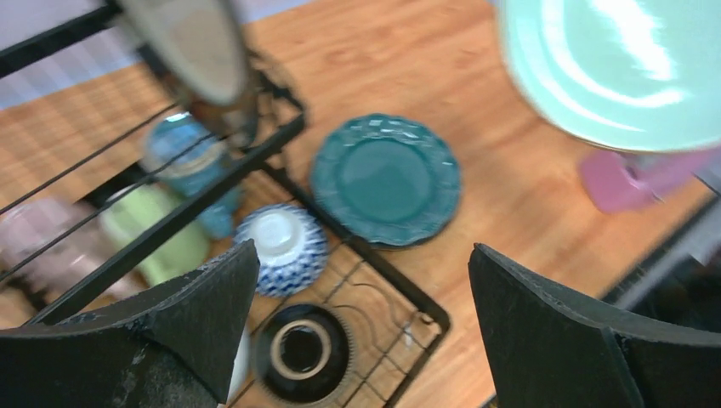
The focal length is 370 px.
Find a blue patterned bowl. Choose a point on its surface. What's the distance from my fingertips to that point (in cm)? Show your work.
Where the fingertips would meet: at (363, 250), depth ≈ 14.9 cm
Blue patterned bowl: at (284, 229), depth ≈ 40.7 cm
Ahead = object depth - fingertip depth = 40.7 - 14.9 = 25.8 cm
Right of the fingertips ≈ -9.0 cm
Down from the fingertips ≈ 0.8 cm
Distance = sqrt(ahead^2 + right^2 + down^2) = sqrt(25.8^2 + (-9.0)^2 + 0.8^2) = 27.3 cm
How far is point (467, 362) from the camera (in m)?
0.439
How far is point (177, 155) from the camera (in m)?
0.359
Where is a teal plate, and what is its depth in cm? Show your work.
Location: (383, 173)
Opposite edges: (333, 132), (444, 225)
Apparent span = sqrt((444 - 333)^2 + (225 - 132)^2) = 145 px
True span ≈ 20.4 cm
Distance from the camera = focal length * true span / apparent span = 370 * 20.4 / 145 = 52.1 cm
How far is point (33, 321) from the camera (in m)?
0.190
